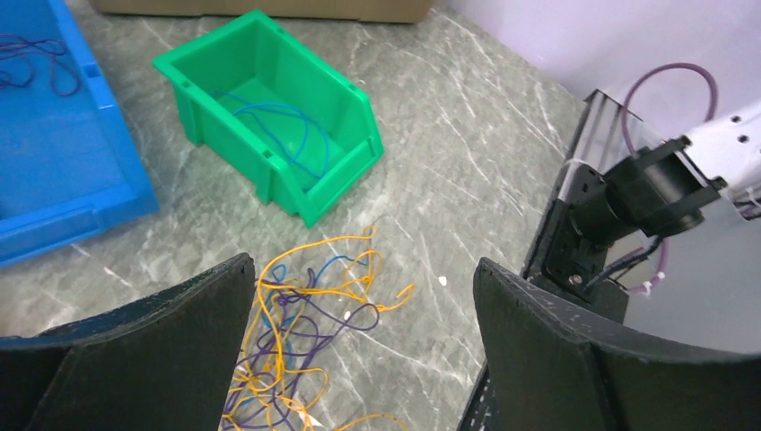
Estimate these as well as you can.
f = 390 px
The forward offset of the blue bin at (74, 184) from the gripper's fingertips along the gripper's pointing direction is 14.2 centimetres.
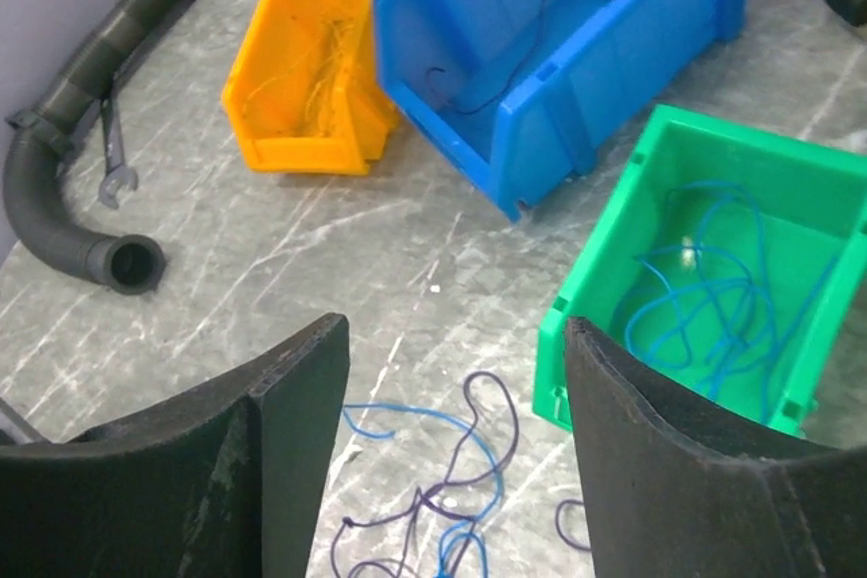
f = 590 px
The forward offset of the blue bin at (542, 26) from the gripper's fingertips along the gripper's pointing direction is 35.3 centimetres.
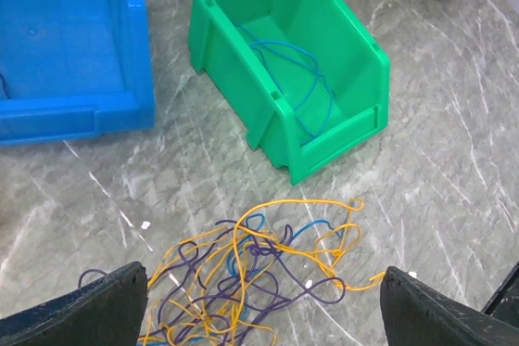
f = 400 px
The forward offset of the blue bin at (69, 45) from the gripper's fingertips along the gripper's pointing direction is 24.9 centimetres.
